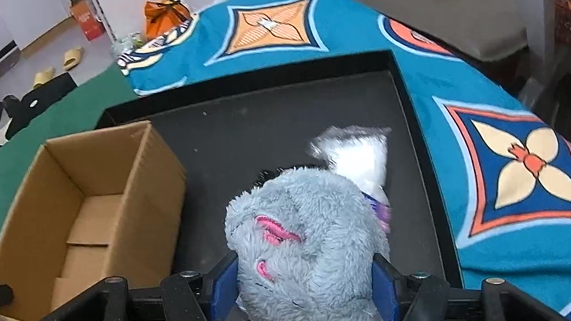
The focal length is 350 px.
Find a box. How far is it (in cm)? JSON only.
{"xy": [81, 7], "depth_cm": 152.0}
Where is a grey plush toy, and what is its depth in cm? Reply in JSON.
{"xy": [305, 234], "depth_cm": 12.6}
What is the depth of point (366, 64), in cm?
40.0
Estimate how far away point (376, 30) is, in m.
0.465
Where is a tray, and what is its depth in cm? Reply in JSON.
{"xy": [230, 128], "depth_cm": 39.6}
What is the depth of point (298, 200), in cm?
13.4
